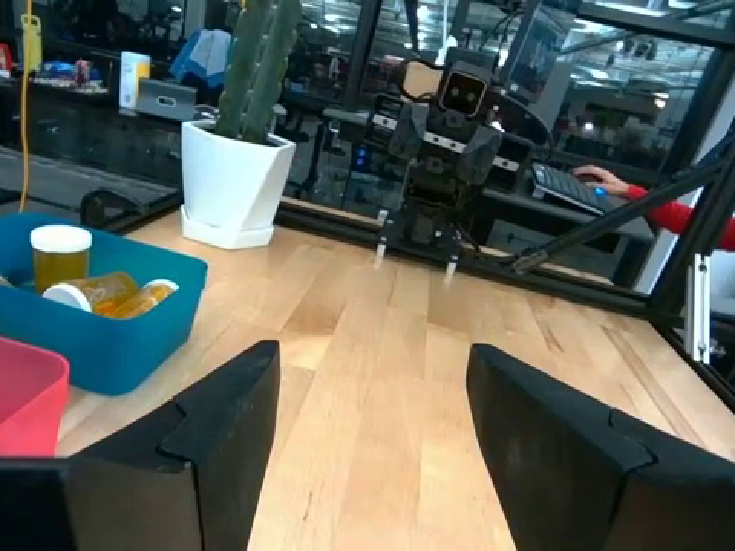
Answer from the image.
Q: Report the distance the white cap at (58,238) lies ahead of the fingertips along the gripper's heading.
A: 11.9 in
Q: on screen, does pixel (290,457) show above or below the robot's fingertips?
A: below
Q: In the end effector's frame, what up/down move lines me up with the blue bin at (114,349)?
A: 4.1 in down
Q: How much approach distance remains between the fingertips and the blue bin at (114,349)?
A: 8.0 in
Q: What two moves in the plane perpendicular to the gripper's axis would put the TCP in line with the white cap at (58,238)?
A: 9.4 in left, 2.0 in down
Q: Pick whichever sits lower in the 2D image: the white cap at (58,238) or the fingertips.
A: the fingertips
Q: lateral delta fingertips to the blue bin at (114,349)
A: 6.2 in left
